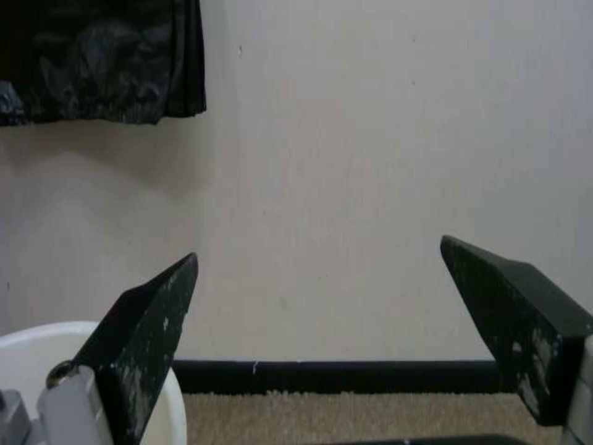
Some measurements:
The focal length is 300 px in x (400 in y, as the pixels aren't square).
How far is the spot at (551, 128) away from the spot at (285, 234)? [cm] 40.1 centimeters
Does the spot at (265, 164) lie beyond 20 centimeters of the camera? yes
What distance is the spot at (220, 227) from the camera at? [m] 0.480 meters
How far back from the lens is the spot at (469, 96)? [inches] 15.9 inches
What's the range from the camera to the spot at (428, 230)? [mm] 479 millimeters
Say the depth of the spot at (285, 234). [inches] 19.1 inches
